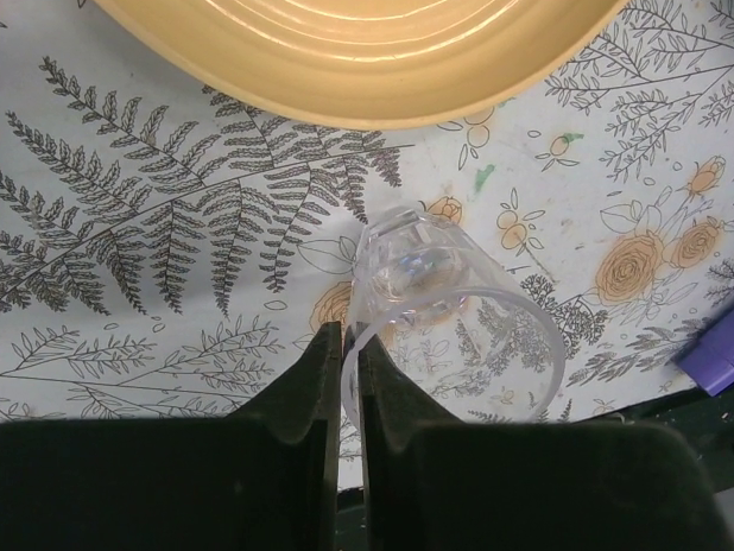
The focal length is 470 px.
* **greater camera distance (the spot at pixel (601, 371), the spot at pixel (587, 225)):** The spot at pixel (601, 371)
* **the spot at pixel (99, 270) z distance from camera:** 16 cm
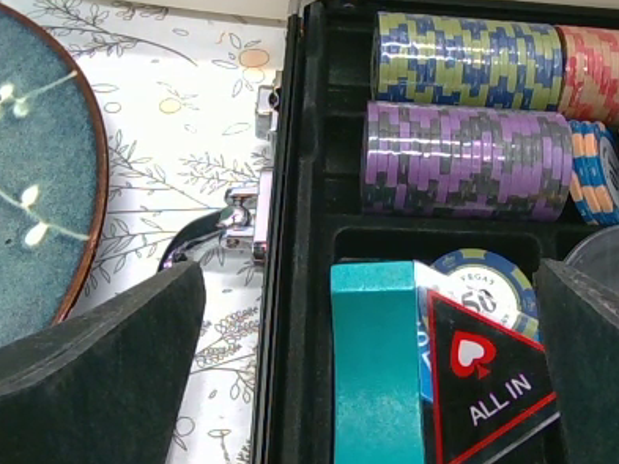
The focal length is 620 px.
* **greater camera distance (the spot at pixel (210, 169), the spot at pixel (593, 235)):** The spot at pixel (210, 169)
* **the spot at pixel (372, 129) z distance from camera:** 19 cm
